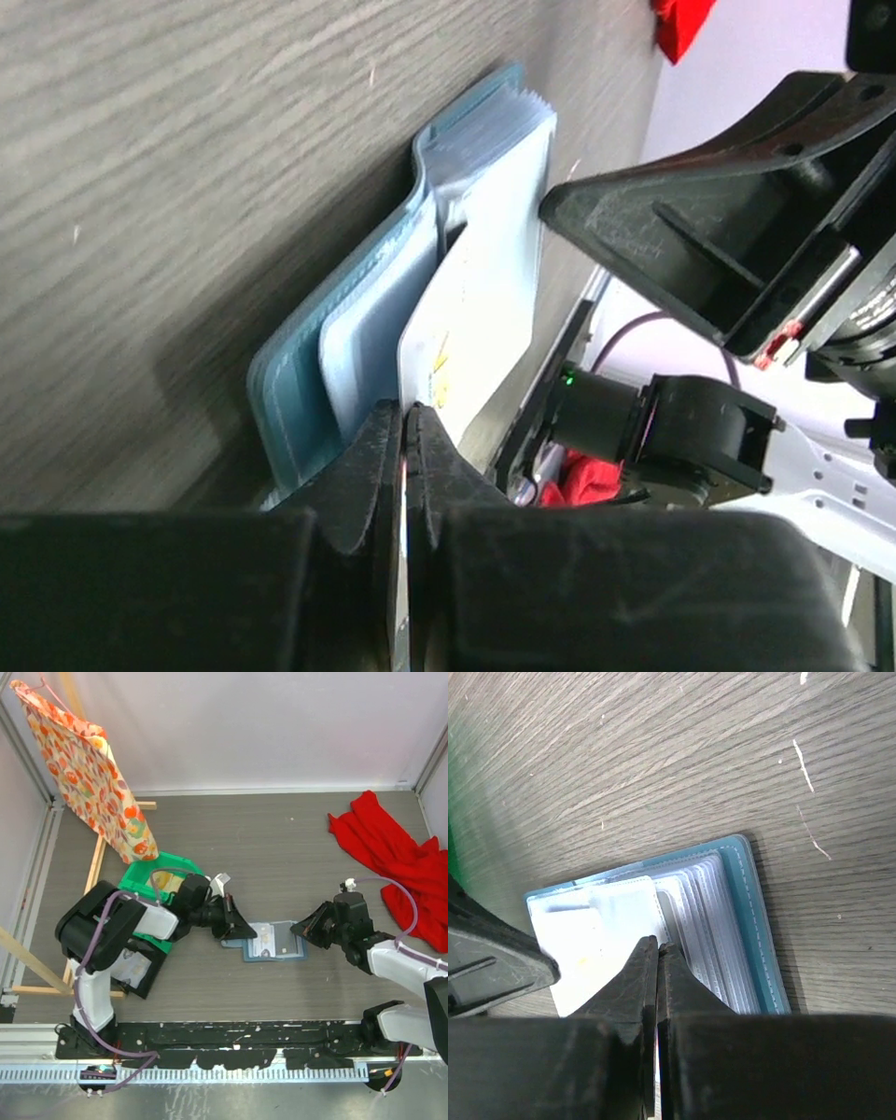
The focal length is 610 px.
> At what distance from the camera does the pale whitish card at 485,287 appear?
approx. 184 millimeters
> Length of the straight line joining the surface at 202,485 and the pale whitish card at 485,287?
approx. 98 millimeters
> Pick the nearer of the surface at 605,226 and the surface at 846,348.
the surface at 605,226
> In this image, which is closer: the surface at 496,146 or the surface at 710,426?
the surface at 496,146
> For the surface at 707,381 and the surface at 417,277, which is farther from the camera?
the surface at 707,381
> Range to the surface at 202,485?
approx. 124 millimeters
